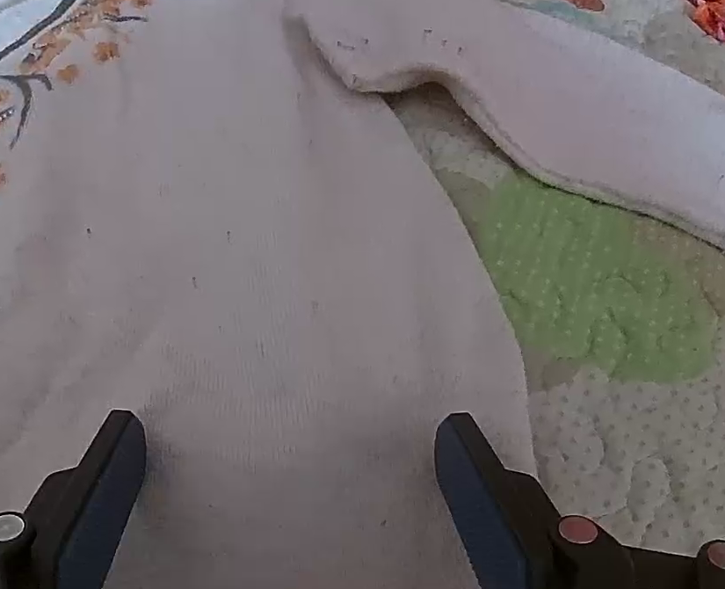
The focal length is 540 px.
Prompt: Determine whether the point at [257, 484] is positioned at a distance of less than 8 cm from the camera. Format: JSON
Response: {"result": false}

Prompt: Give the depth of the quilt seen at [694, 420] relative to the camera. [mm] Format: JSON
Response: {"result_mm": 137}

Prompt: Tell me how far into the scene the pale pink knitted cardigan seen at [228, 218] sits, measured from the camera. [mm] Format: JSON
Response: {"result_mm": 170}

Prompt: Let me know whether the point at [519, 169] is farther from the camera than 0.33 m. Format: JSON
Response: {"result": false}

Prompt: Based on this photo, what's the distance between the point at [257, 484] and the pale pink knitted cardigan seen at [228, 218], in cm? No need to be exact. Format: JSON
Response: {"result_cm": 9}

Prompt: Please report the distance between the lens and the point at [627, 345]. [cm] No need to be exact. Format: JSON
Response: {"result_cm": 15}

